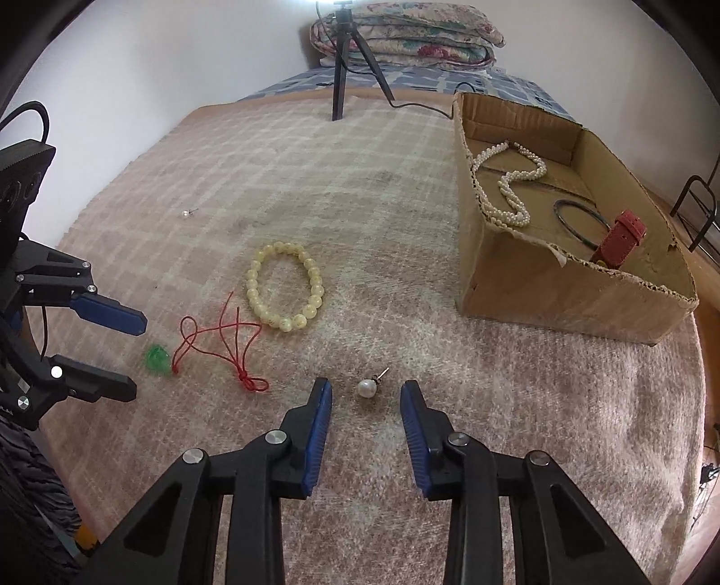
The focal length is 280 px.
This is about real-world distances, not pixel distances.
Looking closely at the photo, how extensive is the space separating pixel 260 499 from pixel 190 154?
47.4 centimetres

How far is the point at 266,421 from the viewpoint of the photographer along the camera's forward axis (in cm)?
12.2

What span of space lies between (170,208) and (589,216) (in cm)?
43.1

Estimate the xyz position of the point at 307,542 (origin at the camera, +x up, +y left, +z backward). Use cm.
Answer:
(-10.2, 2.4, -9.1)

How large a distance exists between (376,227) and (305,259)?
5.4cm

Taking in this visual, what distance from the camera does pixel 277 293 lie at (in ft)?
0.537

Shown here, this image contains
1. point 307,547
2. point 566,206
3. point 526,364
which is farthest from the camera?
point 566,206

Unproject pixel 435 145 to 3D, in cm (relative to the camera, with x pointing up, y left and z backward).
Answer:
(18.4, -8.0, -25.8)

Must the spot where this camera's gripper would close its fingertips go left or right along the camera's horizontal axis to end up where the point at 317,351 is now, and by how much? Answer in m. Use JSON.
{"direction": "left", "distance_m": 0.024}

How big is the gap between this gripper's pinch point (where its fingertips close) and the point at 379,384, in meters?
0.007

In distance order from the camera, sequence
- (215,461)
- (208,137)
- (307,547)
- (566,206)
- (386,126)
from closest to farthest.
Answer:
(215,461)
(307,547)
(566,206)
(386,126)
(208,137)

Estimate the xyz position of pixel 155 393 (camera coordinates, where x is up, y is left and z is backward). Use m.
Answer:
(-0.049, 0.128, -0.131)

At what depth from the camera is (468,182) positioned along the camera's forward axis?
0.121 metres

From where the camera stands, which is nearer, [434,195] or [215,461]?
[215,461]

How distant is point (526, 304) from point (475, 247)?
0.135 ft

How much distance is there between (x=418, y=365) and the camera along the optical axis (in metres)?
0.133

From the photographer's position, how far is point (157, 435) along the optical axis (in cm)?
11.7

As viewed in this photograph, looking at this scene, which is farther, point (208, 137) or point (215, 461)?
point (208, 137)

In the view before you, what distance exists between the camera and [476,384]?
0.409 feet

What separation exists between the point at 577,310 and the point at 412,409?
9.7 cm

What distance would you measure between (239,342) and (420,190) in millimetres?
175

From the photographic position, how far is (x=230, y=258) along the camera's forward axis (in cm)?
18.2

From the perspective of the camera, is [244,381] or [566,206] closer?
[244,381]

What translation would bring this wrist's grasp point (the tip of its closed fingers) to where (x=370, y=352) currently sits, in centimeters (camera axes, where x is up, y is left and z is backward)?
(1.7, -0.3, -0.9)

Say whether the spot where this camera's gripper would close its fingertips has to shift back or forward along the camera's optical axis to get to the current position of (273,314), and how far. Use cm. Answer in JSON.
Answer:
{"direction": "forward", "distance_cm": 2.3}

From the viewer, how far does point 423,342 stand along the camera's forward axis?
139 mm

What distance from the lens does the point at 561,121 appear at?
19.7 cm
